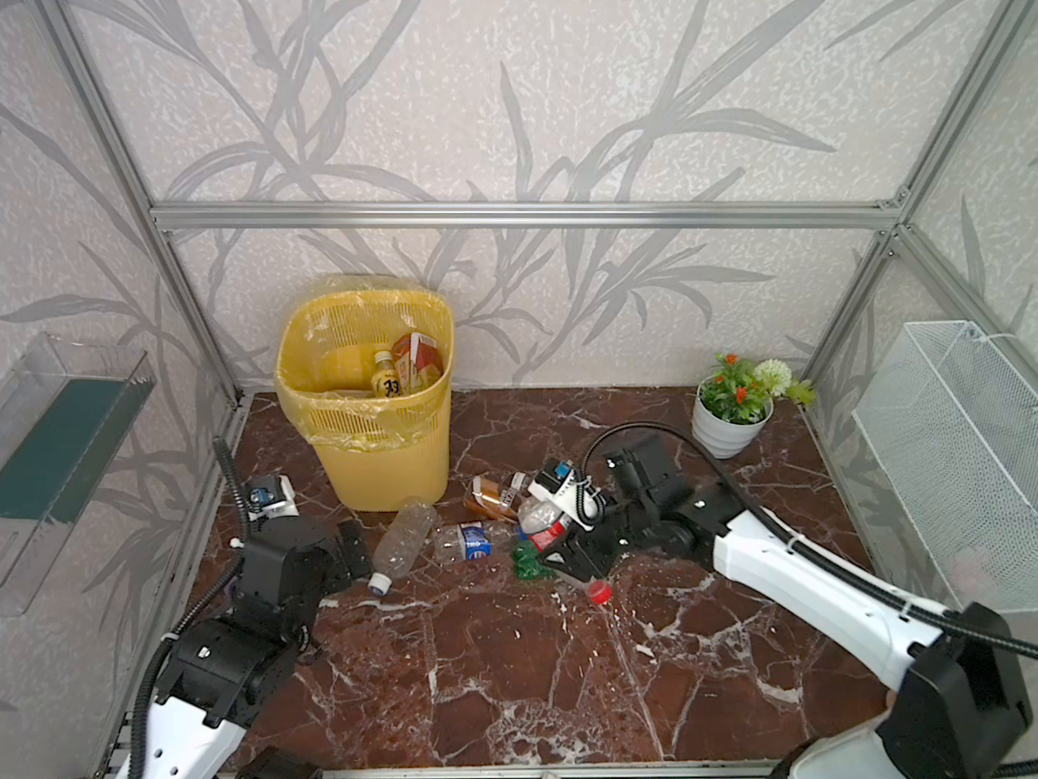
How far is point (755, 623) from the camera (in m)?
0.92
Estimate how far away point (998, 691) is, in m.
0.44
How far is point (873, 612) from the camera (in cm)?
47.0
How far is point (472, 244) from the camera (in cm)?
102.4
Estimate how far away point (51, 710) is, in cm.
77.8
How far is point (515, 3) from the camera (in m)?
0.76
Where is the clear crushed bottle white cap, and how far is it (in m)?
(404, 542), 0.951 m
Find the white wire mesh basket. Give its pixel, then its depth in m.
(1019, 513), 0.632 m
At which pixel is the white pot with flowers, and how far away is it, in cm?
(732, 405), 105.2 cm
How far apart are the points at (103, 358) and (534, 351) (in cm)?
73.1
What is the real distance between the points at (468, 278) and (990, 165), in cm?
77.0
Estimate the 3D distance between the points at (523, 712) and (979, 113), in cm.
103.3
